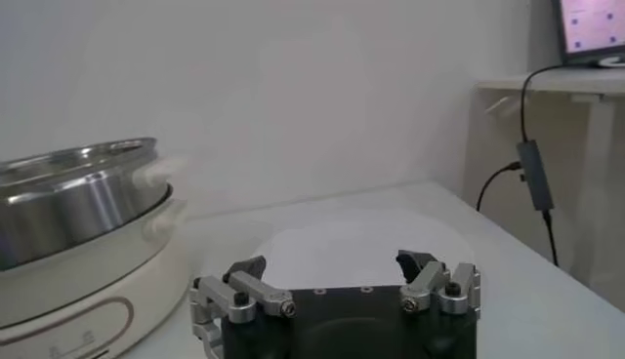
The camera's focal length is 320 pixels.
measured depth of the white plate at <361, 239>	537 millimeters
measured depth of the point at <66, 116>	649 millimeters
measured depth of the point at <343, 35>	652 millimeters
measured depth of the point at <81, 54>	618 millimeters
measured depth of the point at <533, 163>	535 millimeters
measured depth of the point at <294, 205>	757 millimeters
